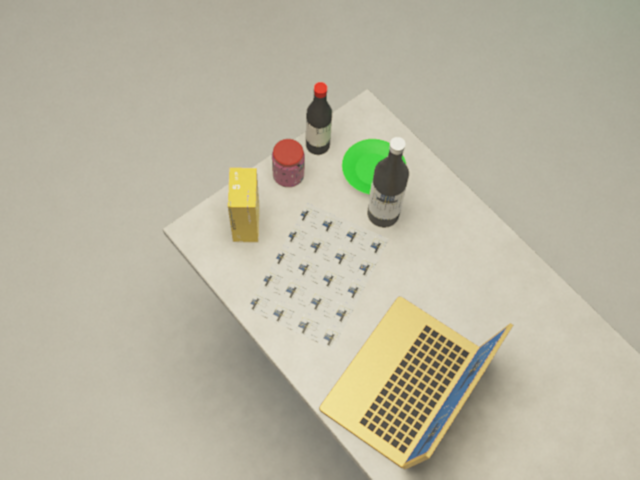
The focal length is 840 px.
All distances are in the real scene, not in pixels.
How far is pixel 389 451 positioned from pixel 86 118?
1.744 meters

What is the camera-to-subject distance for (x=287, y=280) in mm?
1874

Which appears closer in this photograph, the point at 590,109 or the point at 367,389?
the point at 367,389

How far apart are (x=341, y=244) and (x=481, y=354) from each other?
416 millimetres

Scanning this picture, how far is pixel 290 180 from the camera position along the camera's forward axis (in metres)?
1.941

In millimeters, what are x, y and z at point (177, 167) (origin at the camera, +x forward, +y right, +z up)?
(2824, -479, 244)

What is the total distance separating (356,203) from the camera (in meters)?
1.964

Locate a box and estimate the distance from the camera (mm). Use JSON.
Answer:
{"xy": [243, 204], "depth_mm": 1759}

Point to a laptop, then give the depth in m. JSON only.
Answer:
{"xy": [408, 383], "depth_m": 1.766}

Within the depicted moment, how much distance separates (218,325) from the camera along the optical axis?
2585 millimetres

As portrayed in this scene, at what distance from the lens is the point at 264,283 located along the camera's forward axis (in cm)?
186.9

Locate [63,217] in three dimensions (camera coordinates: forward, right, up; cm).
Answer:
(273.0, -83.3, 7.3)

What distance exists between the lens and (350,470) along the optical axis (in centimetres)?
240.5

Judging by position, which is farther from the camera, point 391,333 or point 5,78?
point 5,78

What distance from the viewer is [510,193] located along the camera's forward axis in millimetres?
2818

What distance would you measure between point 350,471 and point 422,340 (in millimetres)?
755

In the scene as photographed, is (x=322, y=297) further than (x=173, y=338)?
No

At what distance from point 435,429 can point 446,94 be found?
165.3cm

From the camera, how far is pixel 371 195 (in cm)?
185.6
